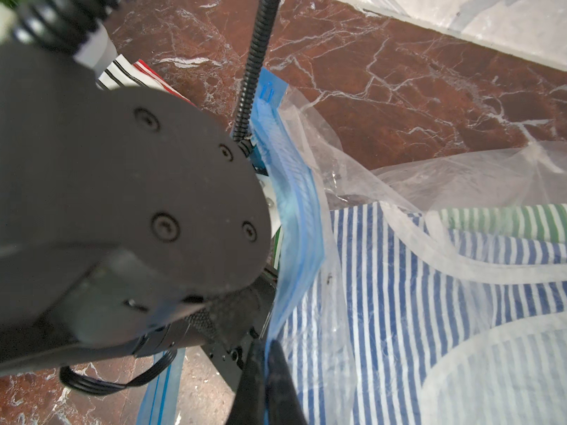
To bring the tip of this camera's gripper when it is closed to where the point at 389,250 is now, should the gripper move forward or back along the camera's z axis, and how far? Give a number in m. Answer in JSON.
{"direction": "forward", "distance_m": 0.157}

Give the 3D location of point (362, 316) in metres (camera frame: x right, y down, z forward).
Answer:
(0.075, 0.094, 0.237)

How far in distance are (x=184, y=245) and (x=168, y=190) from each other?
1.3cm

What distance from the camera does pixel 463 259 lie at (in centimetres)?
24.0

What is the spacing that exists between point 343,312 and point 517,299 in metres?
0.148

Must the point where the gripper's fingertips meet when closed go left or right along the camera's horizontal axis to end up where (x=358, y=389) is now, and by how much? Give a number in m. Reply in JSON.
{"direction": "right", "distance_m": 0.074}

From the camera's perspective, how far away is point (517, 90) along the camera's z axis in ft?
0.969

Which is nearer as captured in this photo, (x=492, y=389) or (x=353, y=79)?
(x=492, y=389)

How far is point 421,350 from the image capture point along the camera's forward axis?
224mm

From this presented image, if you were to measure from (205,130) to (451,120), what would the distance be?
317 millimetres

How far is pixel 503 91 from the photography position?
0.297 meters

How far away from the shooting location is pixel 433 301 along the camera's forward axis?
0.767 ft

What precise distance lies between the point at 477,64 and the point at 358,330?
0.325 meters

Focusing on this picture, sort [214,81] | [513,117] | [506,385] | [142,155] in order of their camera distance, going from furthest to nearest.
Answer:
[214,81], [513,117], [506,385], [142,155]

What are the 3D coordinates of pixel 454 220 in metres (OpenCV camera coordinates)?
(0.168, 0.007, 0.252)

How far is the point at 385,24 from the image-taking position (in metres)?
0.344

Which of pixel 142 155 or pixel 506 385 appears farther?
pixel 506 385

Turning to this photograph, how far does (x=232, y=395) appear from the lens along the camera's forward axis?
0.239 metres

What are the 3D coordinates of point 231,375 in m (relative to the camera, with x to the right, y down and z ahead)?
(-0.032, 0.093, 0.143)

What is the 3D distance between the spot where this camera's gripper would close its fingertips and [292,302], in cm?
2.2

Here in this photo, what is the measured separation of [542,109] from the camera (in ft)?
0.938

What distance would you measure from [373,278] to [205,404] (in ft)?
0.688

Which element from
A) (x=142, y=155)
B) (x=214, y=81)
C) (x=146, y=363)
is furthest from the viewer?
(x=214, y=81)

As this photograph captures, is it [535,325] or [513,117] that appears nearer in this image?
[535,325]

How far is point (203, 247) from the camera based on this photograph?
0.059m

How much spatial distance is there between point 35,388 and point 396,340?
0.412 meters

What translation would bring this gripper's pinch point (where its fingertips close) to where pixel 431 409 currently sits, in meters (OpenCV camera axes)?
(0.130, 0.103, 0.115)
